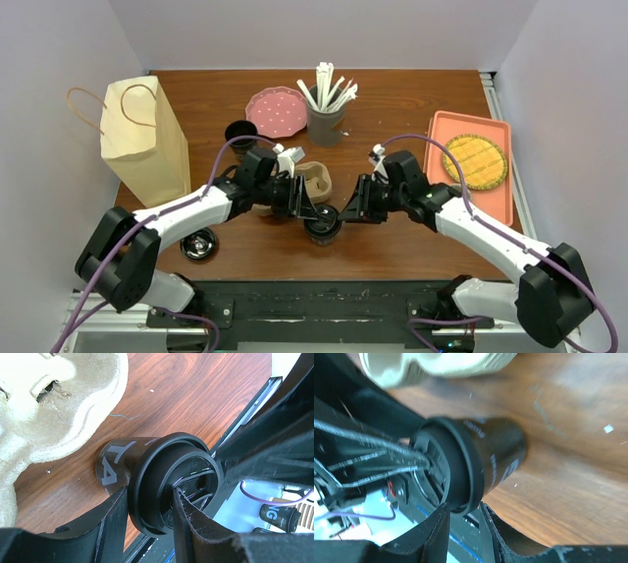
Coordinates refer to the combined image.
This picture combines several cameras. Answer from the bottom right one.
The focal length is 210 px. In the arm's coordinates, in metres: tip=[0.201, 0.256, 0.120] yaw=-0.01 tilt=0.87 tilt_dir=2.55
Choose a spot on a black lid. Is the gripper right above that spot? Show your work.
Black lid: at (469, 470)
Where the gripper would land: (472, 501)
Gap right in the image ≈ -0.002 m
Gap up in the image ≈ 0.025 m
Image right, in the arm's axes = (cos(yaw), sin(yaw)) = (cos(-0.01), sin(-0.01)) = (1.000, -0.010)
Image up, in the arm's axes = (-sin(yaw), cos(yaw)) = (0.010, 1.000)
Move = gap right × image right + gap up × image up = -0.002 × (1.000, -0.010) + 0.025 × (0.010, 1.000) = (-0.002, 0.025) m
Target = tip + move = (0.201, 0.256) + (-0.002, 0.025) = (0.199, 0.281) m
Distance to move = √((-0.002)² + 0.025²) = 0.025 m
Lined up (within 0.02 m)? 0.025 ≥ 0.02, so no
